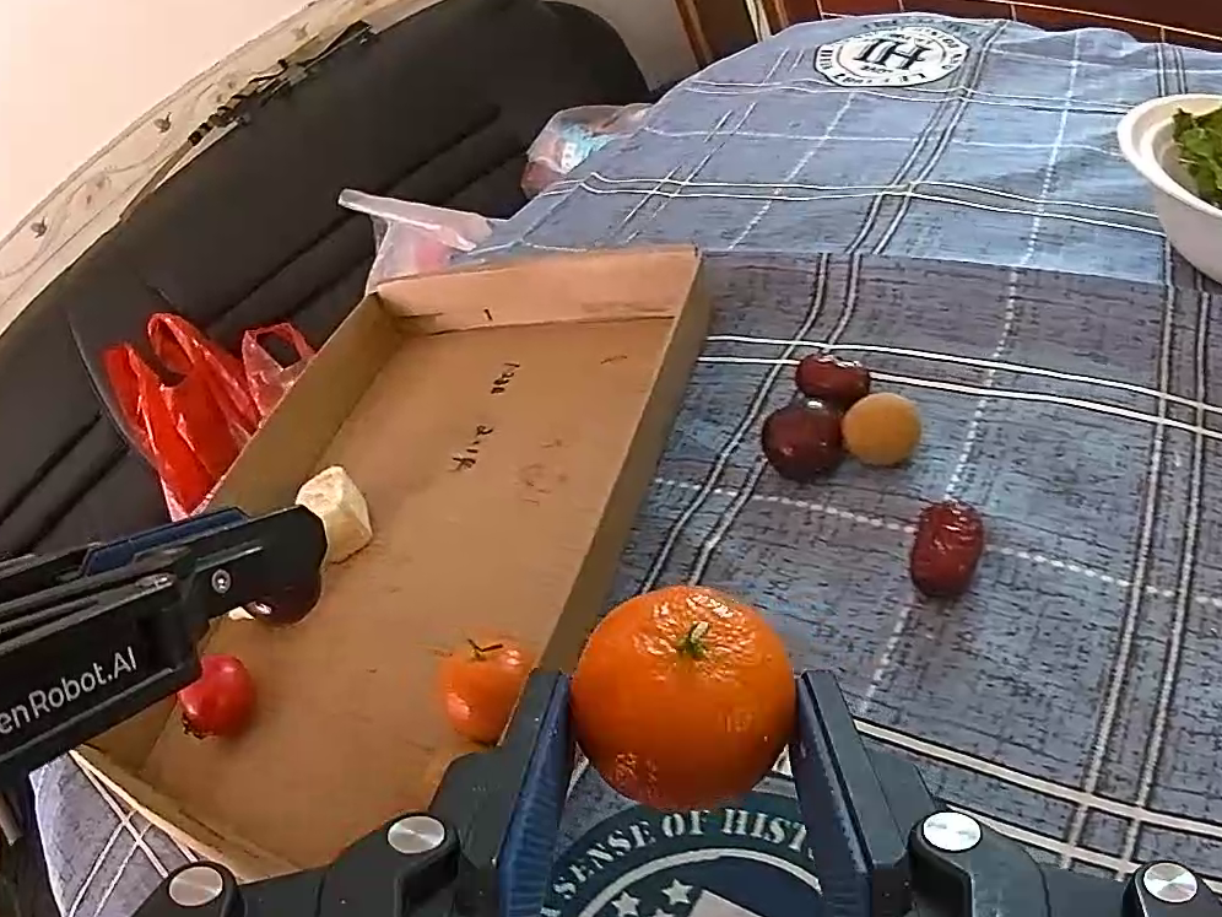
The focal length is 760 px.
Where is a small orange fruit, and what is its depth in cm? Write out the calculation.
Pixel: (680, 690)
Opposite edges: (572, 697), (794, 697)
Span in the image = 794 − 572 = 222 px
Real span ≈ 3.3 cm
Depth = focal length × real span ÷ span in the image = 760 × 3.3 ÷ 222 = 11.3 cm
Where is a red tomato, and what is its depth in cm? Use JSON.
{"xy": [216, 706], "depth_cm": 24.4}
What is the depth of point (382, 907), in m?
0.07
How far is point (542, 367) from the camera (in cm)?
35.4
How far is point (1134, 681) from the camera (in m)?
0.18
